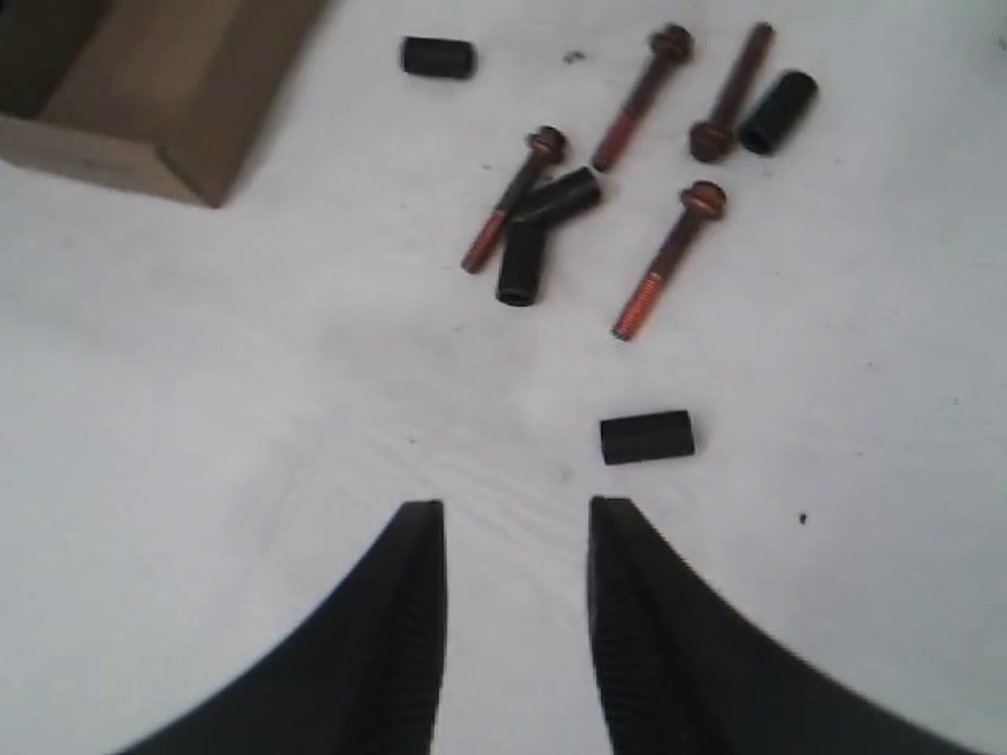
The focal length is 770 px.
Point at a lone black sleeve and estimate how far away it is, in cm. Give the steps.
Position in the image: (644, 438)
Opposite edges: (602, 443), (691, 431)
Apparent size = sqrt((691 - 602)**2 + (443 - 431)**2) = 90 px
Real size ~ 3.4 cm
Distance = focal length * real size / apparent size = 770 * 3.4 / 90 = 29.1 cm
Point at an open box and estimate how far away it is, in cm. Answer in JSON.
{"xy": [158, 110], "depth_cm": 42.5}
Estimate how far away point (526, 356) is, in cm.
33.1
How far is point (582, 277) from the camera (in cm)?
33.8
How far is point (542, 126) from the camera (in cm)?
35.3
